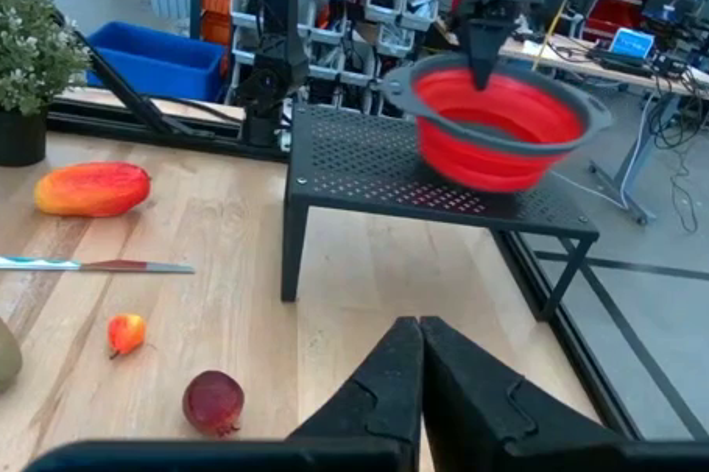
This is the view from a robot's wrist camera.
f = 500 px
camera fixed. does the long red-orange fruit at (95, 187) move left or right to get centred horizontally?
right
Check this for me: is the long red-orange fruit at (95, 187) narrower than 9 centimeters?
yes
